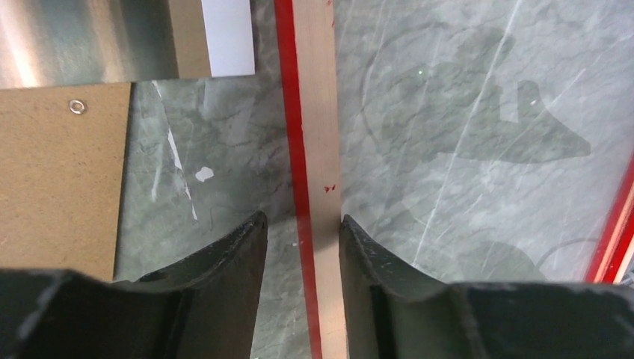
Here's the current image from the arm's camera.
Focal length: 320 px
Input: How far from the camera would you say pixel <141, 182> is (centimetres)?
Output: 12.7cm
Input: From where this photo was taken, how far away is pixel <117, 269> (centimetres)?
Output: 13.6cm
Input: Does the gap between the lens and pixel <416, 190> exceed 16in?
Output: nope
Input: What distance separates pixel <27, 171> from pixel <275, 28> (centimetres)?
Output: 10.1cm
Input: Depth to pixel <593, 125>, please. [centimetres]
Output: 23.9cm
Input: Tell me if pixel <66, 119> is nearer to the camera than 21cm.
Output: yep
